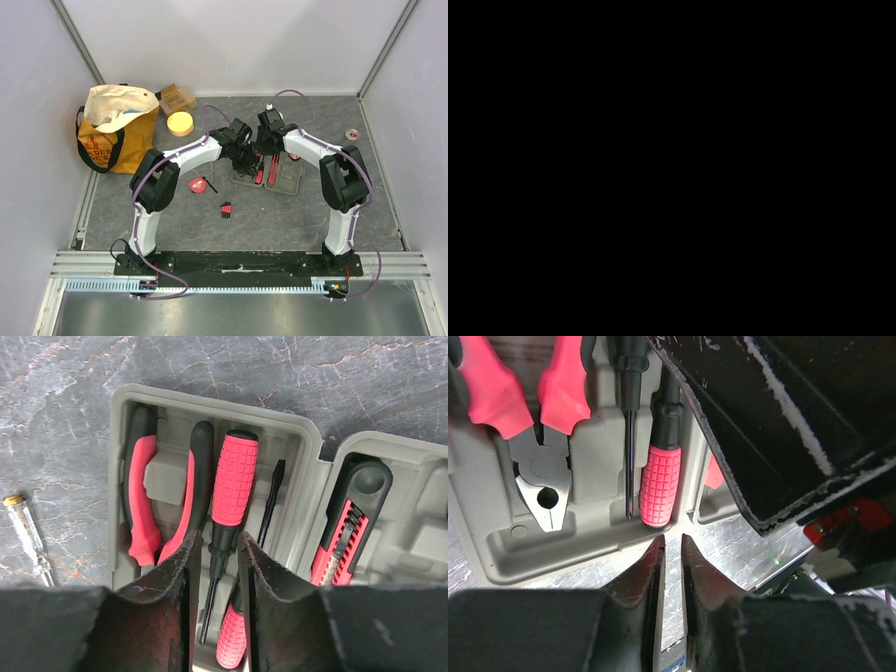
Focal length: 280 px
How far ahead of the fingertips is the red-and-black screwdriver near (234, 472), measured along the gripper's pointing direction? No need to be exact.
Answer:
0.03 m.
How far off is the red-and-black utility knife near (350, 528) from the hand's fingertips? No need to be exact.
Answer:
0.08 m.
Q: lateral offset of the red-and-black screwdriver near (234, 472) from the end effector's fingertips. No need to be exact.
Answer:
0.01 m right.
